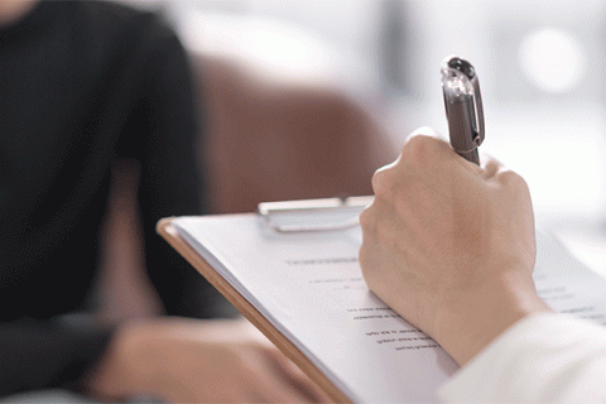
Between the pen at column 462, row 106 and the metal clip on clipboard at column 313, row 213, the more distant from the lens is the metal clip on clipboard.
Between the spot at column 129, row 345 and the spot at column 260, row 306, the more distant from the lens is the spot at column 129, row 345.
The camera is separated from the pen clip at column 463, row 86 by 41.6 cm.
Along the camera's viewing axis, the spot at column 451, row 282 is 39.3 cm out.
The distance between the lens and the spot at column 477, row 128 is 42.0 cm.
